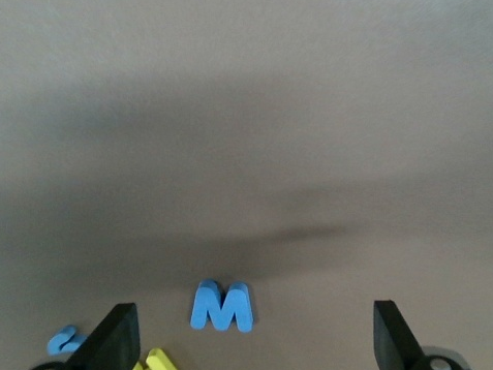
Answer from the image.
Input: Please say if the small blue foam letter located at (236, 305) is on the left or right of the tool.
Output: left
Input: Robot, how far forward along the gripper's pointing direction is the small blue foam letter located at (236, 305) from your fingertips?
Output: around 8.4 cm
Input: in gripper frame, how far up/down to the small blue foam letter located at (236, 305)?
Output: down 4.1 cm
